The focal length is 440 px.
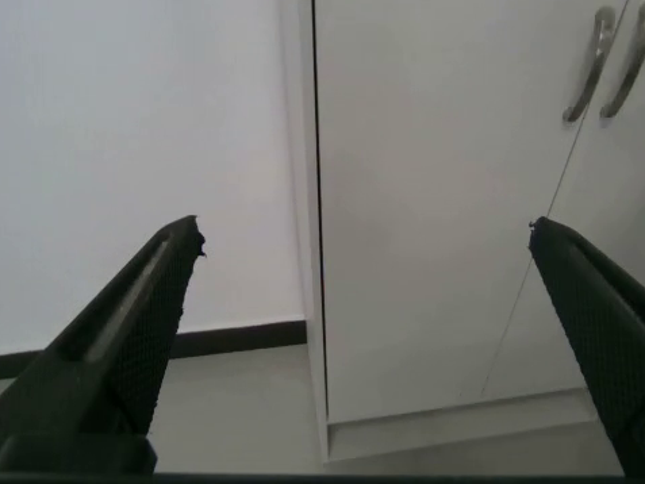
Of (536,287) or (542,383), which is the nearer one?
(536,287)

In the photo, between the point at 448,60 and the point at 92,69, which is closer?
the point at 448,60

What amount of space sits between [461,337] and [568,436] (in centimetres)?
45.0

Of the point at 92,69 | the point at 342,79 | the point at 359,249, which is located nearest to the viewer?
the point at 342,79

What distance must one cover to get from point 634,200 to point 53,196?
2.695 ft

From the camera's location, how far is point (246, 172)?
0.73 metres

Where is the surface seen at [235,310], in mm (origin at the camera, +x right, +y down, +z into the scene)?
(-178, 140, 907)

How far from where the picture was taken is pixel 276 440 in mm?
842

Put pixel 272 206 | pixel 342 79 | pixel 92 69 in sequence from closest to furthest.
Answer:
pixel 342 79 < pixel 92 69 < pixel 272 206

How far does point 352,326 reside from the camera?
56.5 centimetres

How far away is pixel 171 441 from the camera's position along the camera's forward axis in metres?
0.84

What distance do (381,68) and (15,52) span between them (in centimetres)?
51.7

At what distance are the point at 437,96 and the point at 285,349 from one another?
27.87 inches

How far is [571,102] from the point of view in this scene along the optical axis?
415 millimetres

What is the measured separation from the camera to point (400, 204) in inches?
17.94

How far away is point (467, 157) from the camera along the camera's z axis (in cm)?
43.4

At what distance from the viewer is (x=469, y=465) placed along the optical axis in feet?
2.60

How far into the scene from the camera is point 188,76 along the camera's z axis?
0.63m

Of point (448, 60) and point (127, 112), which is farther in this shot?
point (127, 112)

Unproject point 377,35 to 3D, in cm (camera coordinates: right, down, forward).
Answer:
(4.4, -16.3, 34.6)

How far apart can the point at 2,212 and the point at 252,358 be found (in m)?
0.53

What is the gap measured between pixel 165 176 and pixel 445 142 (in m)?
0.47

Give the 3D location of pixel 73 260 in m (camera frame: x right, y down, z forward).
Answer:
(-0.438, 0.032, 0.779)
